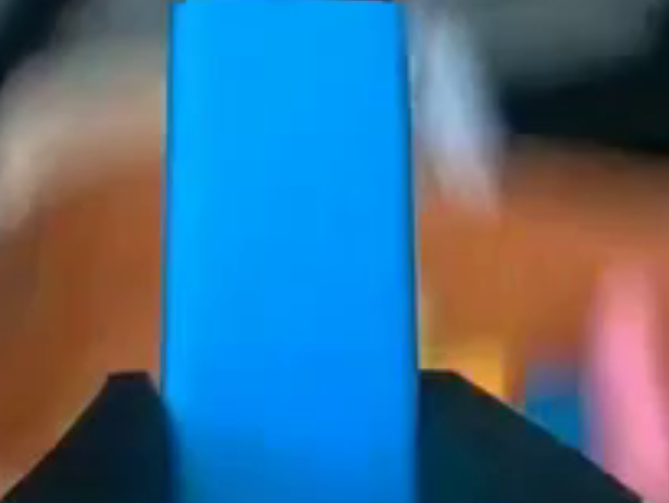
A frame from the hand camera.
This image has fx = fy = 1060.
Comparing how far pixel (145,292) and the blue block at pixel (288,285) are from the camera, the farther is pixel (145,292).
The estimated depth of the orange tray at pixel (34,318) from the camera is 318 mm.
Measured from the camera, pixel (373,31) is 109 mm away.
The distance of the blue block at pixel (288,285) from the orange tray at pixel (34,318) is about 236 mm.
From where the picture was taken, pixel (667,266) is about 327 mm away.
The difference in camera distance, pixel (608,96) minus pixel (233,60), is 381 mm.
